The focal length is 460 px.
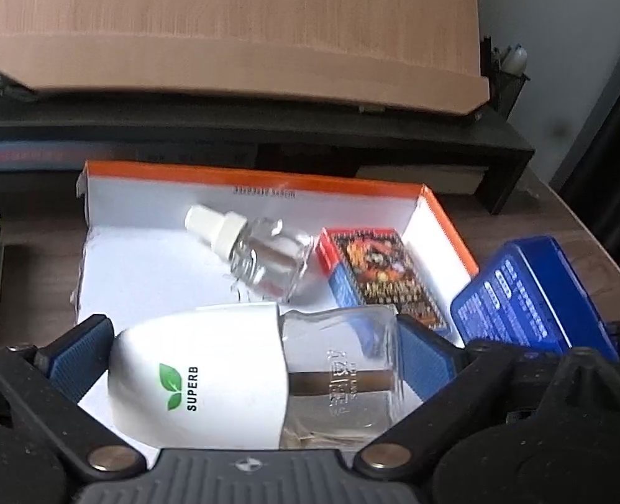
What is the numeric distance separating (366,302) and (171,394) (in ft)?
0.51

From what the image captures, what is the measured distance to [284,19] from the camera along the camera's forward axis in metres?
0.28

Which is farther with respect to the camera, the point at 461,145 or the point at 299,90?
the point at 461,145

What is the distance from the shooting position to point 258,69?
0.871 ft

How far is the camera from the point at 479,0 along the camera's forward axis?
47.6cm

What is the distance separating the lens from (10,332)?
199 mm

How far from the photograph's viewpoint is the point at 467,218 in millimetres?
392

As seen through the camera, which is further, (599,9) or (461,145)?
(599,9)

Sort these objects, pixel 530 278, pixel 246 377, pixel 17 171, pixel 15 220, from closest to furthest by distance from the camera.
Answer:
pixel 246 377, pixel 530 278, pixel 15 220, pixel 17 171

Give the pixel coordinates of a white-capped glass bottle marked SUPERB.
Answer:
[228,379]

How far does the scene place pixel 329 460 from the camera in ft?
0.21

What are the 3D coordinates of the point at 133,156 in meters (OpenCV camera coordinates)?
(-0.108, -0.058, 0.266)

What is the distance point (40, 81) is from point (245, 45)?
123 millimetres

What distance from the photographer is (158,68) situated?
0.24 m

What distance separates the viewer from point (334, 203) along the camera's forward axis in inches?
11.65

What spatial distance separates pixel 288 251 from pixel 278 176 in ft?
0.15

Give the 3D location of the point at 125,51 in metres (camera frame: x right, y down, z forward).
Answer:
(-0.103, -0.113, 0.230)

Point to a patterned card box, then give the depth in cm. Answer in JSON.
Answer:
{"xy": [378, 279], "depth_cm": 27.3}

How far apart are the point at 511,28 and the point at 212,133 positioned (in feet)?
1.57
